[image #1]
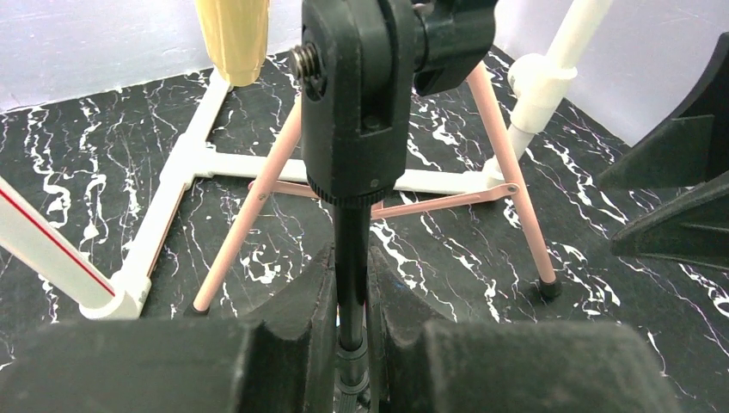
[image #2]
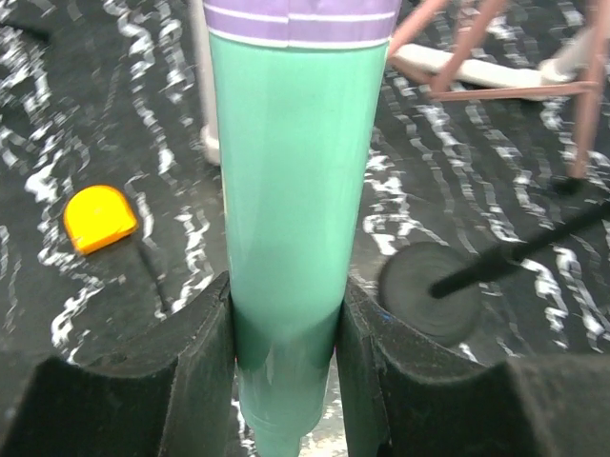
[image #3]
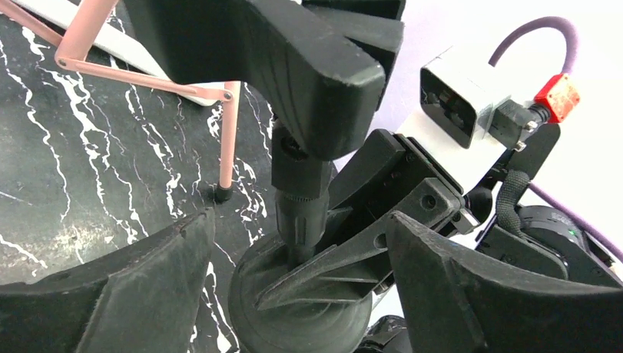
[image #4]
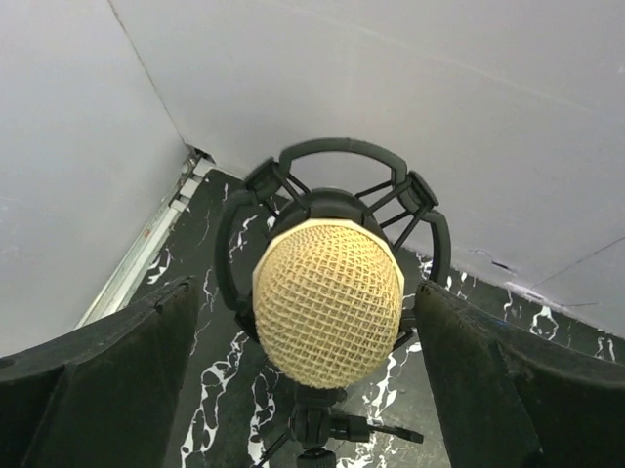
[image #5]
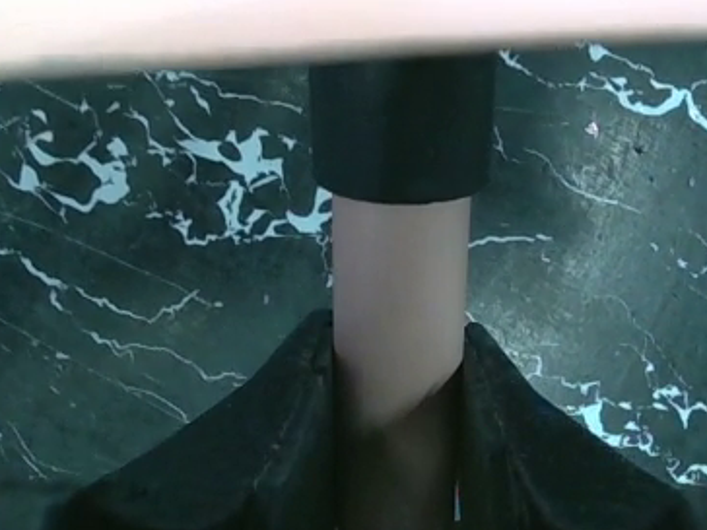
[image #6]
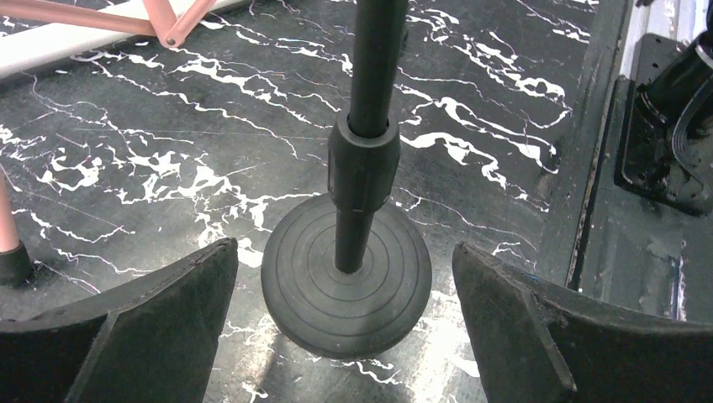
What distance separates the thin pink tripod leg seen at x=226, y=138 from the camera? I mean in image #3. about 318 mm
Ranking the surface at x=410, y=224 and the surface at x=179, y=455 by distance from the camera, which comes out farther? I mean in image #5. the surface at x=410, y=224
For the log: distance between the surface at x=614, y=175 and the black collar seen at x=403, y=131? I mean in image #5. about 248 mm
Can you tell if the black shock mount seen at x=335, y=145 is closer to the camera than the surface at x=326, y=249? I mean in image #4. no
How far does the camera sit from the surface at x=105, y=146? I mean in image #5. about 320 mm
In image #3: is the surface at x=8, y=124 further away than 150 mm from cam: yes
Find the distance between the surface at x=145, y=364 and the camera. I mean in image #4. about 101 mm
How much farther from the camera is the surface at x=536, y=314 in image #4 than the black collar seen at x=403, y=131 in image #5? 299 mm
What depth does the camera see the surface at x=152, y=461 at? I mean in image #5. about 87 mm
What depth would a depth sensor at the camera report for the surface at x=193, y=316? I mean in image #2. about 99 mm
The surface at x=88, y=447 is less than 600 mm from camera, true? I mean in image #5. yes
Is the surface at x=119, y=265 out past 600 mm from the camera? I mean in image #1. no
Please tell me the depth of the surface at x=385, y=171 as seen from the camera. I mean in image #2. about 470 mm
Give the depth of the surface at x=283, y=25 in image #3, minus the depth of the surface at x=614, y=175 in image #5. -263 mm
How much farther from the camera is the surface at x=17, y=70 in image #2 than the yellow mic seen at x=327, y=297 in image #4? 333 mm
